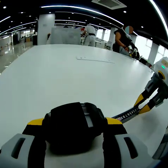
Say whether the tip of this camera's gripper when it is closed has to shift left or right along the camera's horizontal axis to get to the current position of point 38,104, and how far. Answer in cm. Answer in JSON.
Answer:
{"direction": "left", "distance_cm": 11.0}

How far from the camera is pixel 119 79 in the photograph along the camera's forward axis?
34.6 centimetres

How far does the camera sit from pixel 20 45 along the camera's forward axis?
10.210ft

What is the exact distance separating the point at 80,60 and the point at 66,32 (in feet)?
2.568

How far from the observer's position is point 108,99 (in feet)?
0.726

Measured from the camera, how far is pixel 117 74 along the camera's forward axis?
1.250 ft

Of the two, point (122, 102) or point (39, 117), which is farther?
point (122, 102)

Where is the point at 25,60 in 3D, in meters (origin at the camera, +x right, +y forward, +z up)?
(-0.369, 0.348, 0.154)

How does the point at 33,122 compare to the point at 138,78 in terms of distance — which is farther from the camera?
the point at 138,78

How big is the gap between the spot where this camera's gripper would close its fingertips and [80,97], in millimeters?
97

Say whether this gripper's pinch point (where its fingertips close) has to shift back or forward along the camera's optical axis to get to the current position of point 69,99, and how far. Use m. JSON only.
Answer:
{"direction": "forward", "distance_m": 0.081}

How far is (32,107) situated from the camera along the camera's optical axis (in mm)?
147

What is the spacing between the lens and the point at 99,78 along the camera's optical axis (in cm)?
30.5

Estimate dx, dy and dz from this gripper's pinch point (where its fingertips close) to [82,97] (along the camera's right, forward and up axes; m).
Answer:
(0.002, 0.096, 0.023)

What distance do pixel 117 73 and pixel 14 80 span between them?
51.5cm

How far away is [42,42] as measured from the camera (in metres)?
3.767

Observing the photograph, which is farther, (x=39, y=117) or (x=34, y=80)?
(x=34, y=80)

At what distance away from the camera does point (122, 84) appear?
31.2cm

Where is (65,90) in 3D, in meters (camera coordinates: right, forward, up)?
(-0.055, 0.219, -0.020)

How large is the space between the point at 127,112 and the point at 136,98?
127mm

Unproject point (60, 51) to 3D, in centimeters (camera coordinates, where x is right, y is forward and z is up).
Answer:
(-18.3, 53.7, 26.0)

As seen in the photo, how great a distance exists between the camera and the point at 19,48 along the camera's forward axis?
9.459 ft

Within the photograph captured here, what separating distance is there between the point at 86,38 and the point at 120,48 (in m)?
1.828

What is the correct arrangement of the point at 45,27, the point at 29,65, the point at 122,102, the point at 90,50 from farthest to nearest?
the point at 45,27 > the point at 90,50 > the point at 29,65 > the point at 122,102

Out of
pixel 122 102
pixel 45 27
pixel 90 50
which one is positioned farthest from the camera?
pixel 45 27

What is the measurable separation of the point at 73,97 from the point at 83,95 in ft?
0.107

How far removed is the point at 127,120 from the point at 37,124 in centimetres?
21.1
